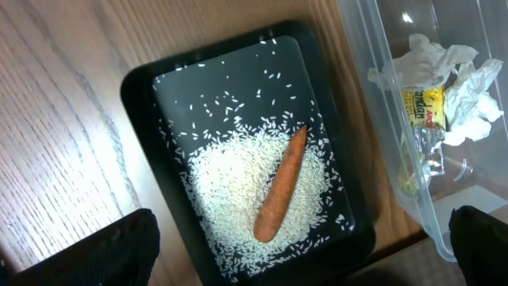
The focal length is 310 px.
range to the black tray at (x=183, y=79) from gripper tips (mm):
264
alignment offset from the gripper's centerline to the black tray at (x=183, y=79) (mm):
left 122 / down 37
